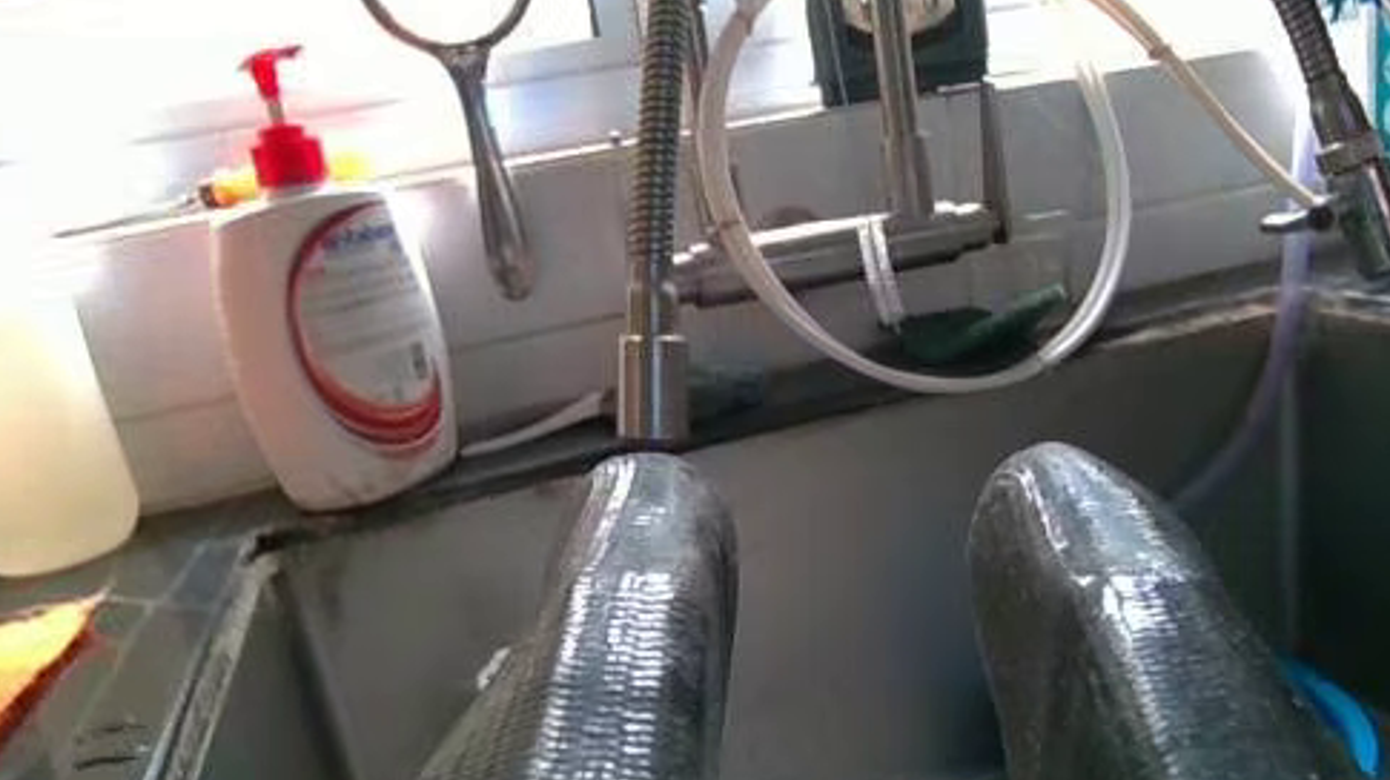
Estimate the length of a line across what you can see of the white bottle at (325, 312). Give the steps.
Physical size ~ 18.8 cm
Opposite edges: (261, 53), (373, 501)
Size in pixels = sqrt((373 - 261)**2 + (501 - 53)**2) = 462 px
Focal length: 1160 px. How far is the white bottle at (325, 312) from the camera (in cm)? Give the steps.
Distance = focal length * physical size / size in pixels = 1160 * 18.8 / 462 = 47.2 cm
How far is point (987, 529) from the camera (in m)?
0.098
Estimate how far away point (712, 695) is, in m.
0.075
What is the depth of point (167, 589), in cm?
43.6
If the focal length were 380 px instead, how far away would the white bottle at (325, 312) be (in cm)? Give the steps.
Distance = focal length * physical size / size in pixels = 380 * 18.8 / 462 = 15.5 cm
